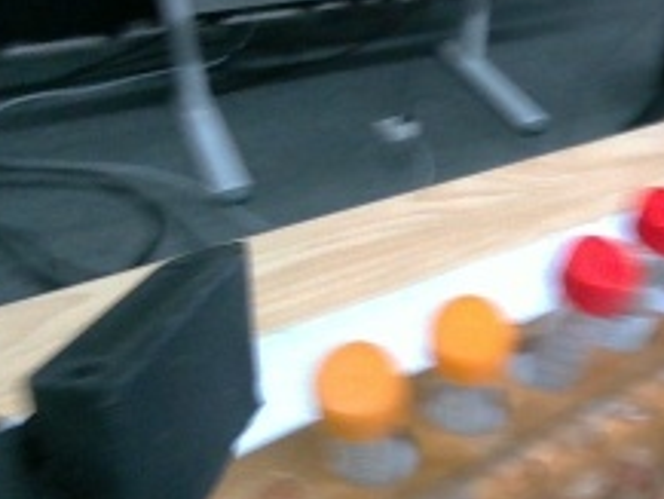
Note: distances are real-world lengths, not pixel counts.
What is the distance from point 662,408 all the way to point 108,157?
1.492m

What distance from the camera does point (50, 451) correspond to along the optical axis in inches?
2.72

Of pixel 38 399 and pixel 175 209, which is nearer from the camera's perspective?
pixel 38 399

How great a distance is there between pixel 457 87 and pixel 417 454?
1700mm

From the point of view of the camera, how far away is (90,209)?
1447 mm

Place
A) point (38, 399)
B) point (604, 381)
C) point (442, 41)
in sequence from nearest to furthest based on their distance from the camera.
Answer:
point (38, 399) < point (604, 381) < point (442, 41)

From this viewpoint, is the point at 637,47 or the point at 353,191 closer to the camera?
the point at 353,191

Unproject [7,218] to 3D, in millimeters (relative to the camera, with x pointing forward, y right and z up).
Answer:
(1437, -621, 59)

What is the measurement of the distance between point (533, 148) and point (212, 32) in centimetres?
99.0

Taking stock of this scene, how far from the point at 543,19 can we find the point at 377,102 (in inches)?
30.67

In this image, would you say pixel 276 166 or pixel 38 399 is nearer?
pixel 38 399

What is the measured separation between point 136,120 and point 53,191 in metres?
0.298

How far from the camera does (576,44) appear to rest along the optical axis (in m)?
1.950

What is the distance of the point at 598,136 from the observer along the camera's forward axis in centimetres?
156.0

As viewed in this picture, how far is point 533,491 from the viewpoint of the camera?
0.239m

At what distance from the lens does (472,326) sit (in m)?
0.164

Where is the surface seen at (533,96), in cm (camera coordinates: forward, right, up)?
(172.0, 54.1, 41.1)

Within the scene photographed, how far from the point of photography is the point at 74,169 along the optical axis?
1557 millimetres

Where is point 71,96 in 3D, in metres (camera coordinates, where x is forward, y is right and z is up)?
(1.802, -0.631, 0.381)

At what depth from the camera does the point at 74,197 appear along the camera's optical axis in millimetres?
1485

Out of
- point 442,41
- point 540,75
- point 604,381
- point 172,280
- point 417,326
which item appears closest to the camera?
point 172,280

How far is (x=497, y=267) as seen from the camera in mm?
353

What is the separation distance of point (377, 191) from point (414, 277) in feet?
3.515
